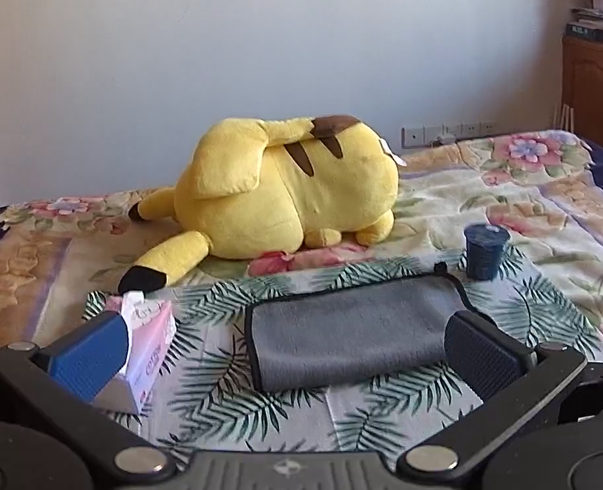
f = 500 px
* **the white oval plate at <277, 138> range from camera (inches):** white oval plate not visible
* **the leaf-print cloth at <218, 397> observed depth (inches):** 20.7
